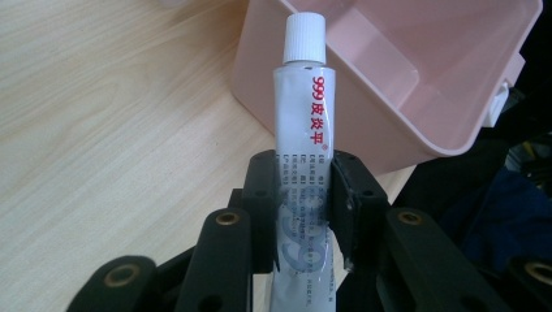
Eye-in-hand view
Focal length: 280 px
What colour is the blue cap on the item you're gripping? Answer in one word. White
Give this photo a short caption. Gripper holding a white tube
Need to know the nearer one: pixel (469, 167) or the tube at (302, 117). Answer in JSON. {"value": "tube at (302, 117)"}
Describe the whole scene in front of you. My black gripper fingers are closed around a white tube with red and dark printed characters. Behind it, an open pink plastic bin sits on a light wood-grain surface. Dark, cluttered items are visible off to the right.
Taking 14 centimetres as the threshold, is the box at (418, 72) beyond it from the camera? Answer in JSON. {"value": true}
